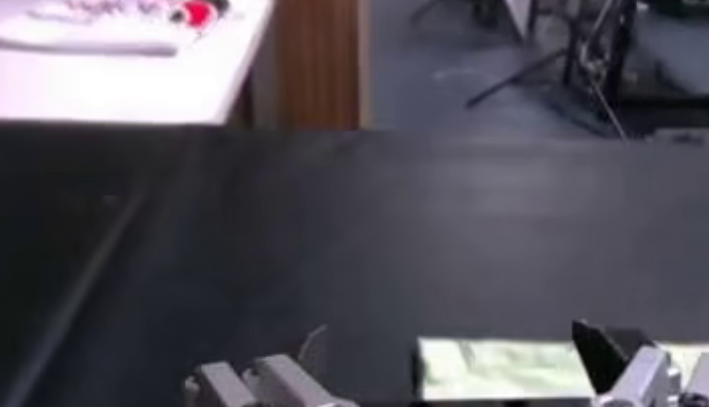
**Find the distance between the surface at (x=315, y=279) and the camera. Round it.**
41 cm

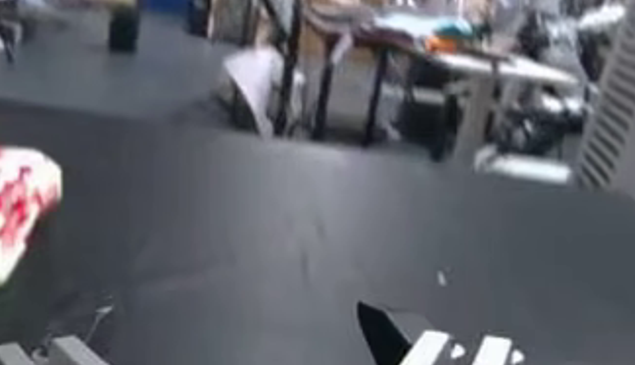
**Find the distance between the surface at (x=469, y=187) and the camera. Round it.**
76 cm

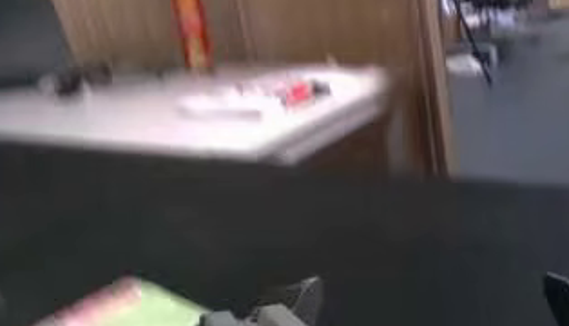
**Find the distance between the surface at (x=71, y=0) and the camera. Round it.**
209 cm

